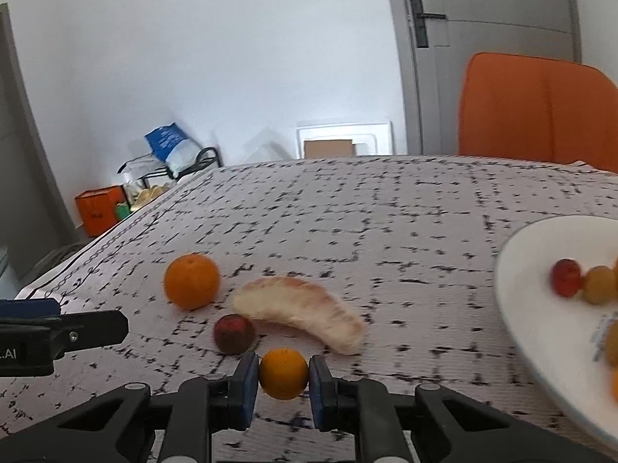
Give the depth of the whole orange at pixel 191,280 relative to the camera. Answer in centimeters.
About 25 centimeters.
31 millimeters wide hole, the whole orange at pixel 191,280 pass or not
No.
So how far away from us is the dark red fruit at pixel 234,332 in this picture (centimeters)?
Roughly 21 centimeters.
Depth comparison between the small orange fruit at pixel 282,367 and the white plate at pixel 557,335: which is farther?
The white plate, by depth.
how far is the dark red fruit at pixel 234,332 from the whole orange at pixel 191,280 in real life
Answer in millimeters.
Best guess: 60 millimeters.
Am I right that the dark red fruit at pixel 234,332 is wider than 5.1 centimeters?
No.
